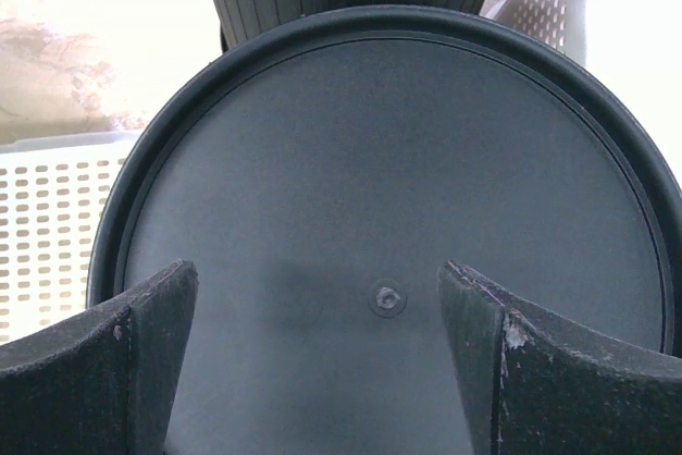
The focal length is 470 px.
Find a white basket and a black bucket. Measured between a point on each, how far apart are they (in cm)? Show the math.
White basket: pixel (2, 208), depth ≈ 35.4 cm
Black bucket: pixel (394, 142), depth ≈ 19.5 cm
Gap in the image plane ≈ 27.4 cm
Depth gap = 35.4 - 19.5 = 15.9 cm
Straight-line distance = sqrt(gap in the image plane^2 + depth gap^2) = sqrt(27.4^2 + 15.9^2) = 31.7 cm
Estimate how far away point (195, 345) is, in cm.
18.8
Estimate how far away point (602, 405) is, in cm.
6.3
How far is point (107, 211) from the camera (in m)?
0.186
